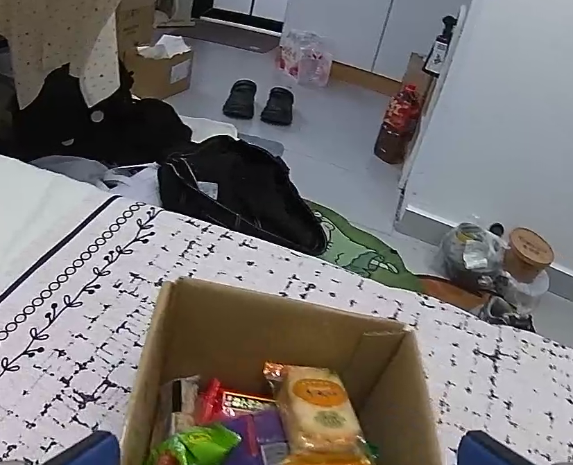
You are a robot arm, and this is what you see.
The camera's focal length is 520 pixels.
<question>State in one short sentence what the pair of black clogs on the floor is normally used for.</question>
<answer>They are worn on the feet for walking around.</answer>
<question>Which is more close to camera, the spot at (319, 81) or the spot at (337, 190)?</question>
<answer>spot at (337, 190)</answer>
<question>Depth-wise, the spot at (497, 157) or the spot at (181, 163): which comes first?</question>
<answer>spot at (181, 163)</answer>
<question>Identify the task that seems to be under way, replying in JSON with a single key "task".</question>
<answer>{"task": "packing or unpacking snacks using a cardboard box"}</answer>
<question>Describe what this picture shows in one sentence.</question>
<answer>An open cardboard box of packaged snacks sits on a black-and-white patterned fabric surface, with dark clothing, a pair of black shoes, a bottle of dark drink and bags on the floor beyond it.</answer>
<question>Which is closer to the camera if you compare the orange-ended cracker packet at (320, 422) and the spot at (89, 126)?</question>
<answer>orange-ended cracker packet at (320, 422)</answer>
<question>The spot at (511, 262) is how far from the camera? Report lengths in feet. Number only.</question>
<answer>4.2</answer>
